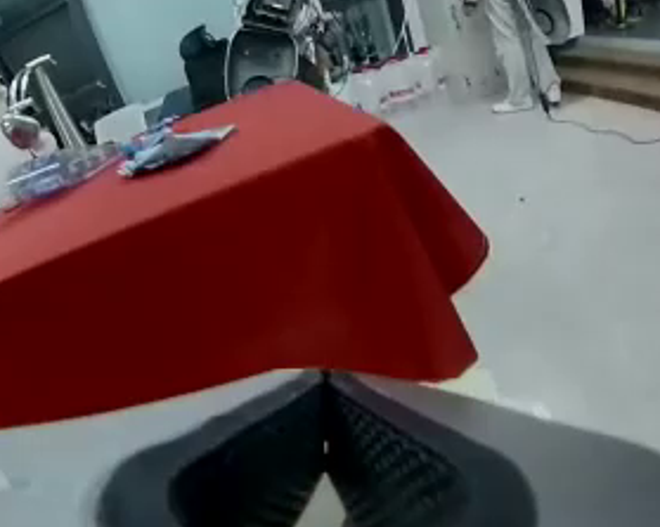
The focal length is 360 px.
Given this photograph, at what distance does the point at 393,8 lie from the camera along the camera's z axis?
2.62 metres

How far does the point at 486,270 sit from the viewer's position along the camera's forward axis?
3.856 ft

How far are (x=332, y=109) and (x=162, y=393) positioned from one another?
0.34 metres

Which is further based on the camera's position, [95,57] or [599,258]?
[95,57]

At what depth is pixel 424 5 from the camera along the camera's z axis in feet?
7.50

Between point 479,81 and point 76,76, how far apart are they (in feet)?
10.81

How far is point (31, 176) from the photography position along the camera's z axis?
19.30 inches

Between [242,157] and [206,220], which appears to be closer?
[206,220]

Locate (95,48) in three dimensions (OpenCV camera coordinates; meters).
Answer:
(-1.935, -1.685, 2.261)

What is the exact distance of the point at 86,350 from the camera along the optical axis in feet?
0.96

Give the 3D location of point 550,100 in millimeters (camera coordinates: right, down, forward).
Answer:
(1464, -1023, 1982)

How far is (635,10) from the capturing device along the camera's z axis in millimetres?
2482

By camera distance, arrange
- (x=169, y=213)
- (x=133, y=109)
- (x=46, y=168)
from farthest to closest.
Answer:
1. (x=133, y=109)
2. (x=46, y=168)
3. (x=169, y=213)

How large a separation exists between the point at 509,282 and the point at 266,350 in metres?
1.01

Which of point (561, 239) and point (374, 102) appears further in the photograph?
point (374, 102)

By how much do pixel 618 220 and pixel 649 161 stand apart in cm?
51.5

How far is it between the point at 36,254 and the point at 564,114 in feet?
8.26

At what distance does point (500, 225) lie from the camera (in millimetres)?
1327

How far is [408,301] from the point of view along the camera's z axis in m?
0.33

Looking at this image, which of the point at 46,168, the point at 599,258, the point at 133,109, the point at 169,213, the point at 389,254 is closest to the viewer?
the point at 169,213

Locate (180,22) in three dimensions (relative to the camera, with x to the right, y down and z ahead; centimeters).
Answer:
(-121.4, -189.8, 233.1)

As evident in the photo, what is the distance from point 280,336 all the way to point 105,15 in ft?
10.64

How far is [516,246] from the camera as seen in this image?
120.6 centimetres
